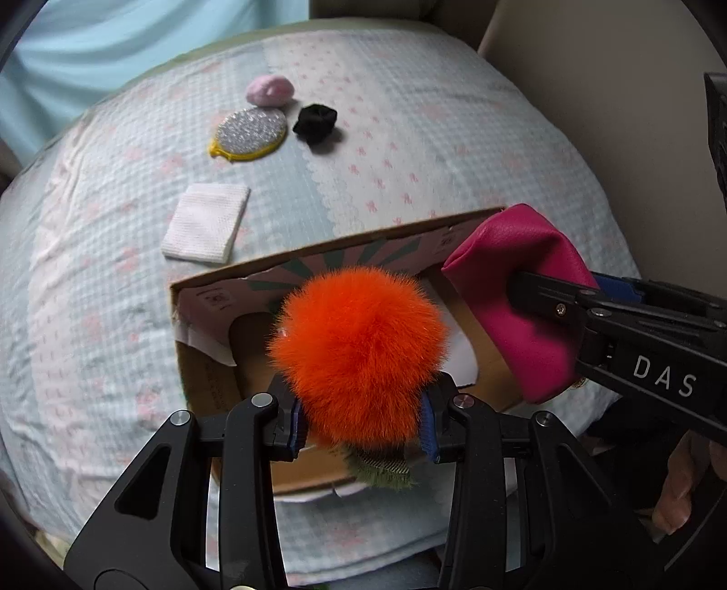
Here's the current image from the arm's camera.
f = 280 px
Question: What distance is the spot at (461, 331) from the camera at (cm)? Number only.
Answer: 29

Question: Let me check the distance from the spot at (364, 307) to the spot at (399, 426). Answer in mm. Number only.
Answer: 39

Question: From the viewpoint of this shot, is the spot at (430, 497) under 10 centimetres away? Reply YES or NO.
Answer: NO

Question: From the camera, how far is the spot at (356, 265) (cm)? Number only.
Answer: 25

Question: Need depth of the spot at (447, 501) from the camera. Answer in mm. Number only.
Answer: 230

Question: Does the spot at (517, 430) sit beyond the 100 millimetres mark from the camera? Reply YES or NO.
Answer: NO

